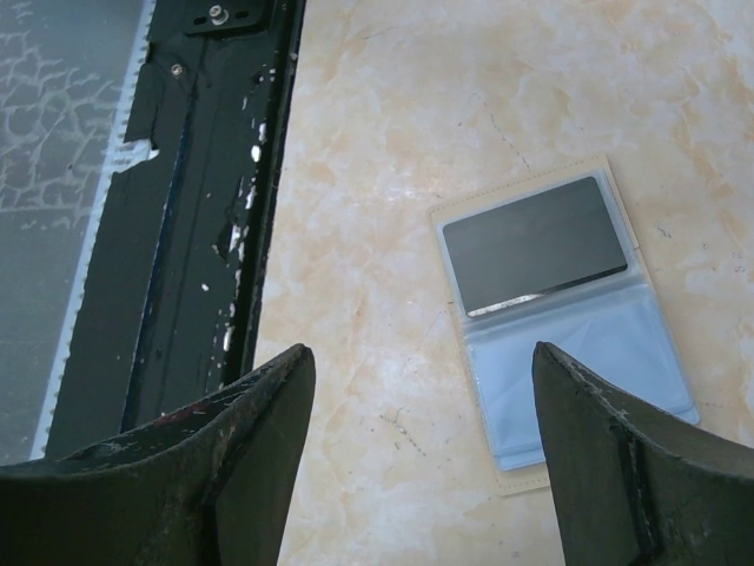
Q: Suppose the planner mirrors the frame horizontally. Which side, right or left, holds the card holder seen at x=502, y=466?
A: Left
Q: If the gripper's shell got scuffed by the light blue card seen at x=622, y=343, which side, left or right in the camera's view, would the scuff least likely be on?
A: Left
